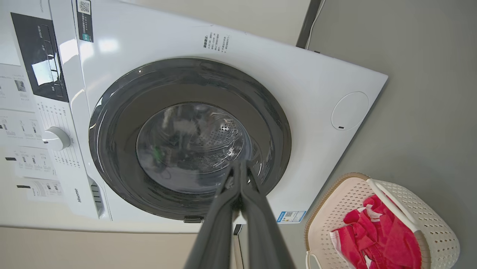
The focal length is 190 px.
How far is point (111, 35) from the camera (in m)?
0.347
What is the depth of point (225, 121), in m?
0.503
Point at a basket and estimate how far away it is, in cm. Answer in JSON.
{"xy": [355, 187], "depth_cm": 45.4}
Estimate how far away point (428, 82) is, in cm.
38.0
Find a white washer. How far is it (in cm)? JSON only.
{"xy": [133, 65], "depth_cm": 38.0}
